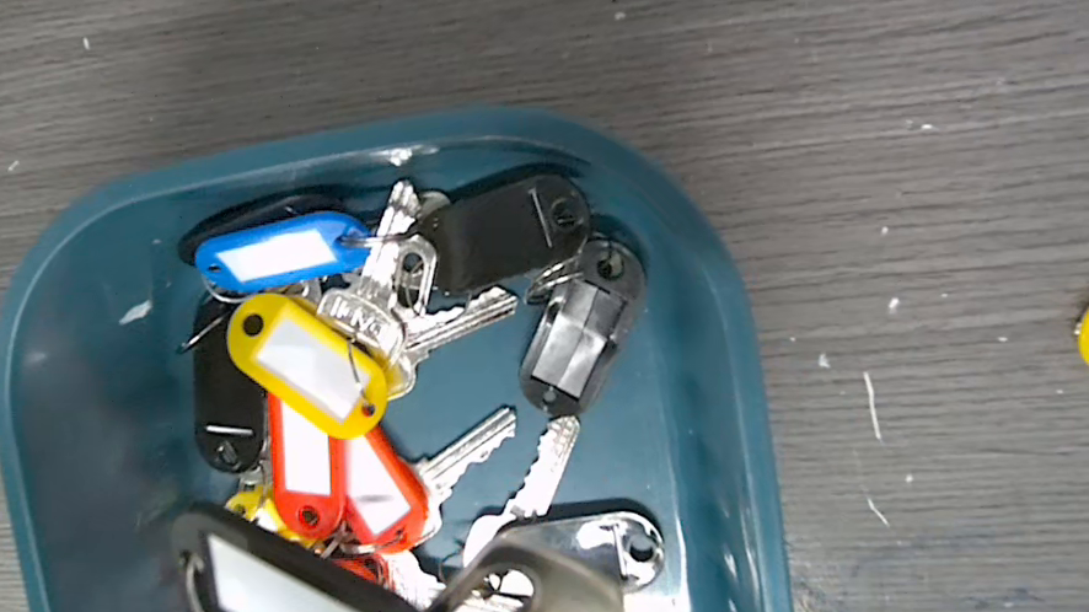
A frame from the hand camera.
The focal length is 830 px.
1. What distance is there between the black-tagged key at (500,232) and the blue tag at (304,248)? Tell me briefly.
They're about 5.0 centimeters apart.
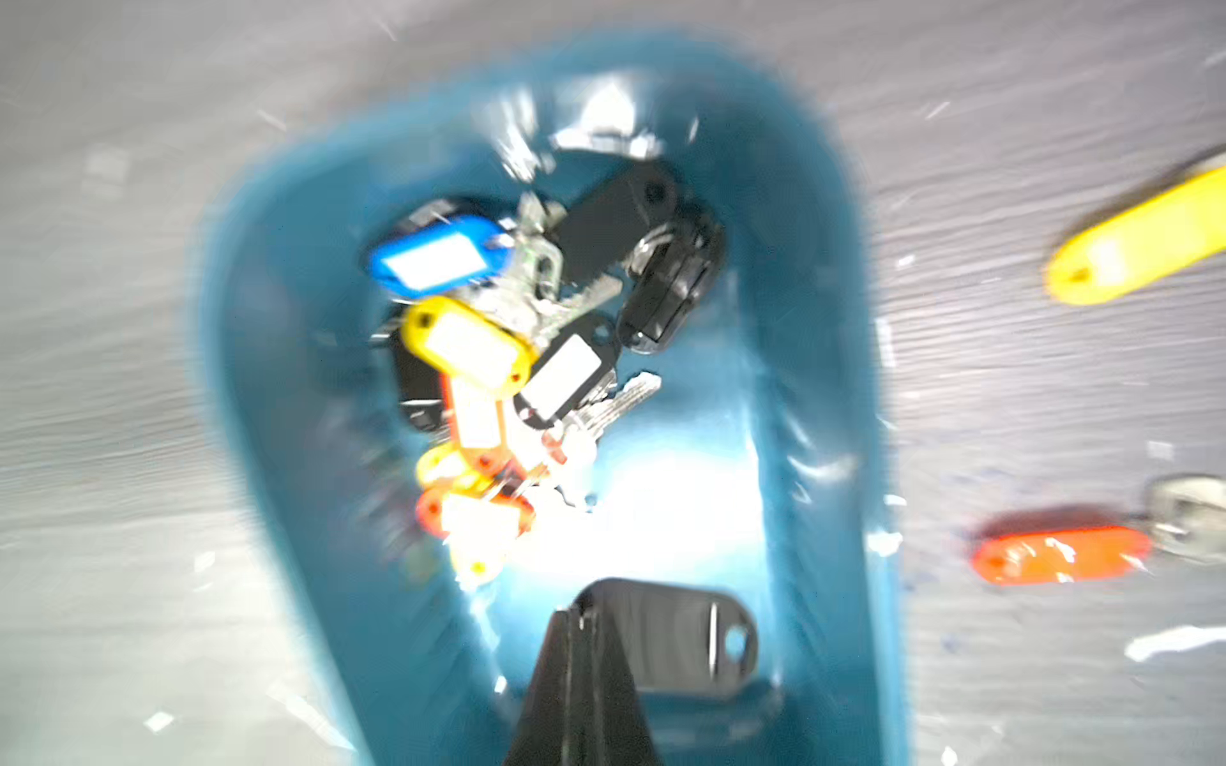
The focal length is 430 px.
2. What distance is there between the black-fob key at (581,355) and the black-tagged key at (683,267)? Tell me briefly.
They're about 4.4 centimeters apart.
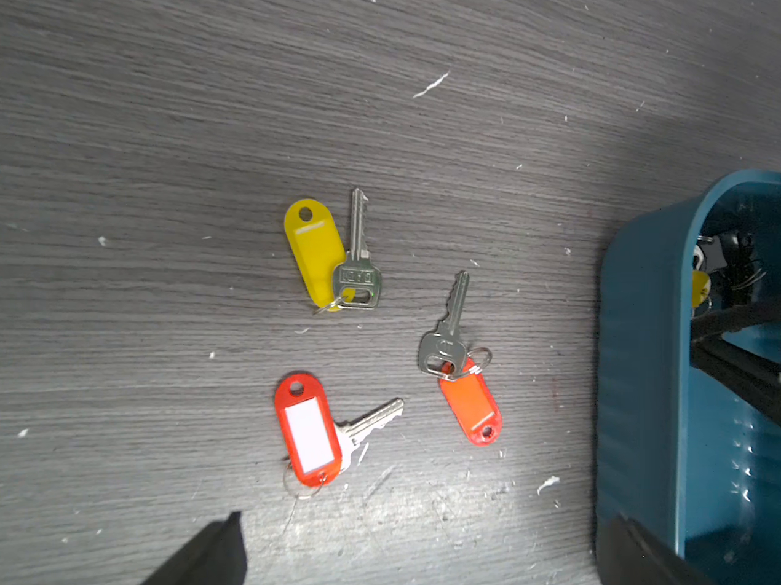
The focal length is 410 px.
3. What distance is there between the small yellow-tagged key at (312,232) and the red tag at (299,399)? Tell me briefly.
They're about 7.1 centimeters apart.
